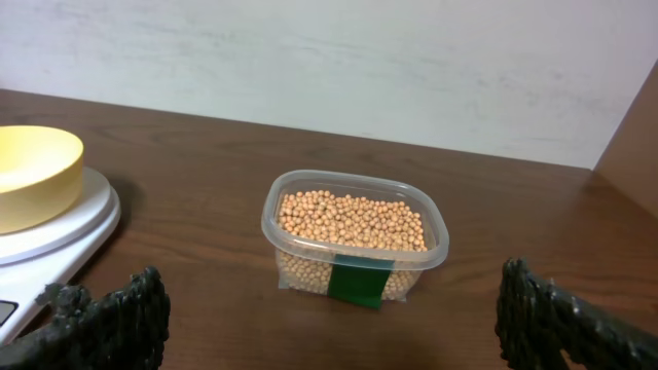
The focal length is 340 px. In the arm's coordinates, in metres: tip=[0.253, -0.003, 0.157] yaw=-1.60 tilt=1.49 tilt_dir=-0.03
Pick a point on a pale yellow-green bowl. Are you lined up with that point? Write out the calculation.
Pale yellow-green bowl: pixel (42, 150)
Where the gripper would land if lowered vertically: below the picture
Offset right in the picture: about -0.264 m
Offset up in the picture: about 0.219 m
Picture right, in the arm's axes = (cos(yaw), sin(yaw)) = (cos(-1.60), sin(-1.60)) = (-0.029, -1.000)
Picture up, in the arm's axes = (-sin(yaw), cos(yaw)) = (1.000, -0.029)
Move = offset right * picture right + offset up * picture up = -0.264 * (-0.029, -1.000) + 0.219 * (1.000, -0.029) = (0.227, 0.258) m
New position = tip + move = (0.253, -0.003) + (0.227, 0.258) = (0.480, 0.255) m
Length of the move = sqrt(0.227^2 + 0.258^2) = 0.344 m
Lined up (within 0.02 m)? 0.344 >= 0.02, so no
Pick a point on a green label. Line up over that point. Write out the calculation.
Green label: pixel (357, 283)
Where the gripper would land if lowered vertically: below the picture
Offset right in the picture: about 0.040 m
Offset up in the picture: about 0.137 m
Picture right, in the arm's axes = (cos(yaw), sin(yaw)) = (cos(-1.60), sin(-1.60)) = (-0.029, -1.000)
Picture up, in the arm's axes = (-sin(yaw), cos(yaw)) = (1.000, -0.029)
Move = offset right * picture right + offset up * picture up = 0.040 * (-0.029, -1.000) + 0.137 * (1.000, -0.029) = (0.136, -0.044) m
New position = tip + move = (0.253, -0.003) + (0.136, -0.044) = (0.389, -0.047) m
Length of the move = sqrt(0.136^2 + (-0.044)^2) = 0.143 m
Already lined up (within 0.02 m)? 0.143 >= 0.02, so no
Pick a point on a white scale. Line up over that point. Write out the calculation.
White scale: pixel (46, 251)
Where the gripper would land if lowered vertically: below the picture
Offset right in the picture: about -0.213 m
Offset up in the picture: about 0.137 m
Picture right, in the arm's axes = (cos(yaw), sin(yaw)) = (cos(-1.60), sin(-1.60)) = (-0.029, -1.000)
Picture up, in the arm's axes = (-sin(yaw), cos(yaw)) = (1.000, -0.029)
Move = offset right * picture right + offset up * picture up = -0.213 * (-0.029, -1.000) + 0.137 * (1.000, -0.029) = (0.143, 0.209) m
New position = tip + move = (0.253, -0.003) + (0.143, 0.209) = (0.396, 0.206) m
Length of the move = sqrt(0.143^2 + 0.209^2) = 0.253 m
Already lined up (within 0.02 m)? 0.253 >= 0.02, so no
